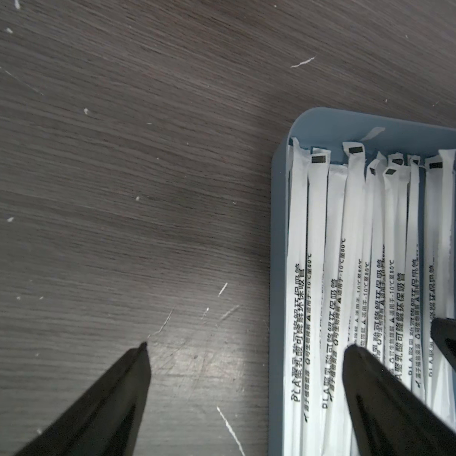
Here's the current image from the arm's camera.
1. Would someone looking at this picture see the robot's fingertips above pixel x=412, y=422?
yes
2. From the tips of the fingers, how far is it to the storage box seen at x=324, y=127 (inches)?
6.0
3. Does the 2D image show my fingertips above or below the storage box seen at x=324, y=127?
below
